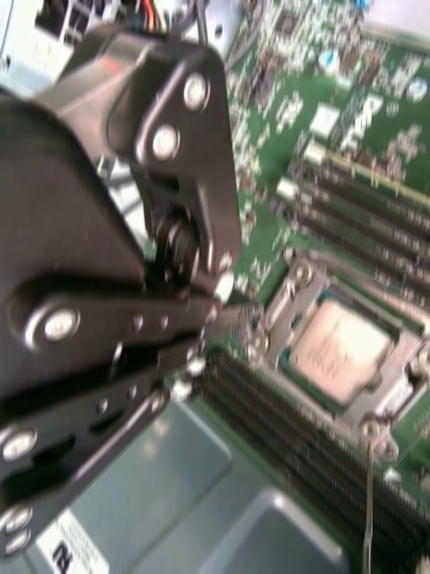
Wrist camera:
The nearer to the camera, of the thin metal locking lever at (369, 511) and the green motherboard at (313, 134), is the thin metal locking lever.
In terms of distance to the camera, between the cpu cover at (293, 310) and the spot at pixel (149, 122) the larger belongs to the cpu cover at (293, 310).
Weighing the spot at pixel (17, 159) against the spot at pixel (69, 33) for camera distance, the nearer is the spot at pixel (17, 159).
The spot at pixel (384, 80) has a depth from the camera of 16.4 cm.
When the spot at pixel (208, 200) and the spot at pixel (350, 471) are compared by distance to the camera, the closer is the spot at pixel (208, 200).
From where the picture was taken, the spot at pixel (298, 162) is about 17.0 cm away.
